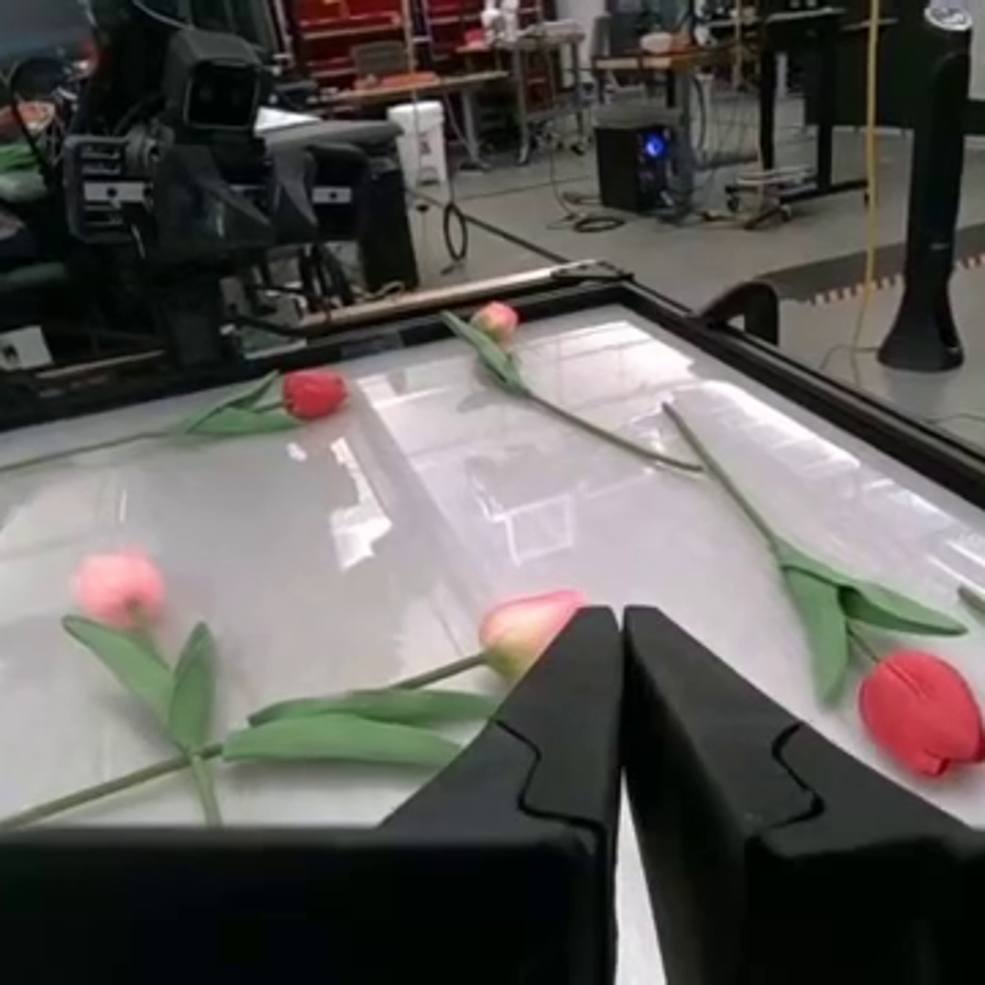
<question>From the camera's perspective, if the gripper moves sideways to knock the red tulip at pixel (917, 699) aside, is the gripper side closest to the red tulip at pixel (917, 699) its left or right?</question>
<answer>Right</answer>
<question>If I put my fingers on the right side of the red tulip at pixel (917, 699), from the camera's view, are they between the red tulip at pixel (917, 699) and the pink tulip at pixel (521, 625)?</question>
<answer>No</answer>
